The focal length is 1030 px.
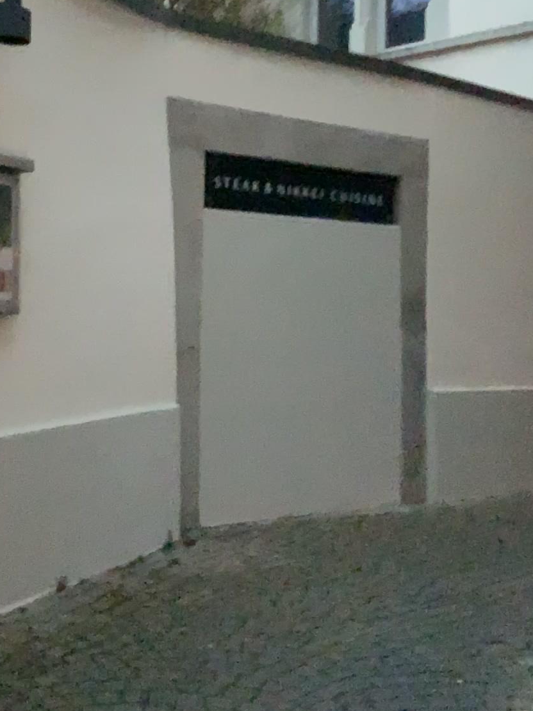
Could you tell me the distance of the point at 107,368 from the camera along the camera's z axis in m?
4.36

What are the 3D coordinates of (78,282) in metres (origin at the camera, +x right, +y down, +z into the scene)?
(-0.77, -0.30, 4.17)

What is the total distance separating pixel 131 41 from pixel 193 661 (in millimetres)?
2669

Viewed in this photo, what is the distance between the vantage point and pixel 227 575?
4.33 metres

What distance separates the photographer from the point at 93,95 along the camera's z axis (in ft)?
14.0

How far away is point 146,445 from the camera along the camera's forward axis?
465cm

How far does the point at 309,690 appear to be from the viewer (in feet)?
10.5

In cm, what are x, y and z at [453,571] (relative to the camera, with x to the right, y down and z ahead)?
(79, 90, 456)

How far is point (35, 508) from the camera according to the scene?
152 inches

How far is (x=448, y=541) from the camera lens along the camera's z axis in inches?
202

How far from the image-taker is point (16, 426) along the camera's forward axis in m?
3.76

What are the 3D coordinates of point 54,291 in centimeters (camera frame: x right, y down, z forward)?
(-84, -25, 402)

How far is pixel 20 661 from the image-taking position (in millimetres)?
3254
